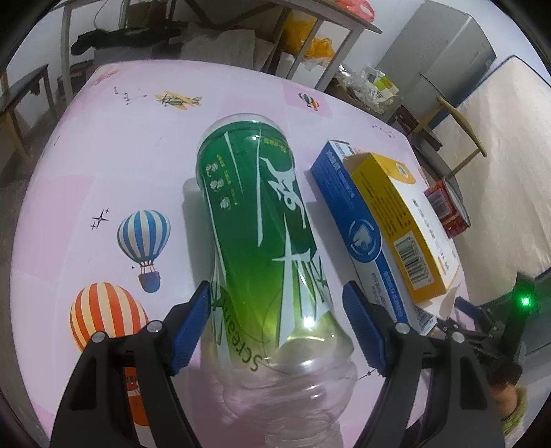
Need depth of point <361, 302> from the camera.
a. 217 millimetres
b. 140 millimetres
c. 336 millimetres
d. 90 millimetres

d. 90 millimetres

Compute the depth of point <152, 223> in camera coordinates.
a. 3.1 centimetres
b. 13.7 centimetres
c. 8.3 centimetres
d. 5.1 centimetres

b. 13.7 centimetres

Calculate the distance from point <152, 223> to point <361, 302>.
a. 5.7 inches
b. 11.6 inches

a. 5.7 inches

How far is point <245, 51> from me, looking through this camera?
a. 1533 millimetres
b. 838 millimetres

b. 838 millimetres

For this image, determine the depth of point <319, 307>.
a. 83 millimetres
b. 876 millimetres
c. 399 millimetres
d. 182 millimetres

a. 83 millimetres

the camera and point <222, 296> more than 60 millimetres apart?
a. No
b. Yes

b. Yes

